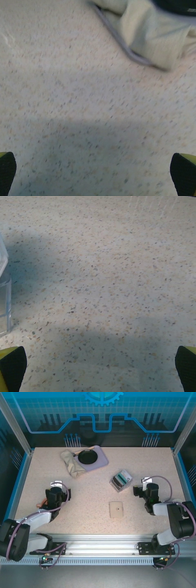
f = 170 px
* **hand move to the crumpled beige cloth located at (154,38) (mm; use signs: + is right and down and forward):** (+76, -49, +154)
